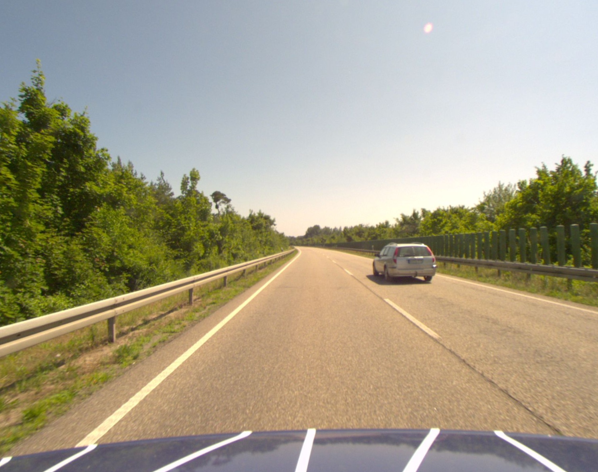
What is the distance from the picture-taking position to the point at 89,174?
13.4 m

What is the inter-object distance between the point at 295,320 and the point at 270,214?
6750cm

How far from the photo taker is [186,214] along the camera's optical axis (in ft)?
72.0

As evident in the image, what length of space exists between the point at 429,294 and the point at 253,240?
103ft

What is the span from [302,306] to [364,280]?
6.64 meters

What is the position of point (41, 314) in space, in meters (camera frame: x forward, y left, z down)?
(9.12, 6.28, 1.93)

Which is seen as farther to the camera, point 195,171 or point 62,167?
point 195,171

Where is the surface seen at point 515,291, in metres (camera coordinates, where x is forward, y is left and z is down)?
(10.90, -6.66, 1.72)

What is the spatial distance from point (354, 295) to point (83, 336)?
7795 millimetres

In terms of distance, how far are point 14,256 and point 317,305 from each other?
22.9 feet

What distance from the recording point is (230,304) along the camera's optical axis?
35.3 ft

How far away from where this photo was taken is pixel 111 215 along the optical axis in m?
15.4

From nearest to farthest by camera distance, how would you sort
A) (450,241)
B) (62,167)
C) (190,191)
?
(62,167) < (450,241) < (190,191)

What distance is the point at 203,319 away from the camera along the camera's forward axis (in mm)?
8690

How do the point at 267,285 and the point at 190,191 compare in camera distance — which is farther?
the point at 190,191

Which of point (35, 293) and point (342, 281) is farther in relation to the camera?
point (342, 281)

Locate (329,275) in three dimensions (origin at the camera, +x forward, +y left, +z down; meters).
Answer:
(18.50, -1.58, 2.05)

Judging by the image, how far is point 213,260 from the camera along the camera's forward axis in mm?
26396

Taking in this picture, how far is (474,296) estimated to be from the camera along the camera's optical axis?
1042 cm

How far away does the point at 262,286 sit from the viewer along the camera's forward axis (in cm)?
1505

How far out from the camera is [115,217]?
14086 millimetres

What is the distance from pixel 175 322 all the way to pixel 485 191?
3894 centimetres

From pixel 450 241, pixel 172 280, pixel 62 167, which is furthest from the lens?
pixel 450 241
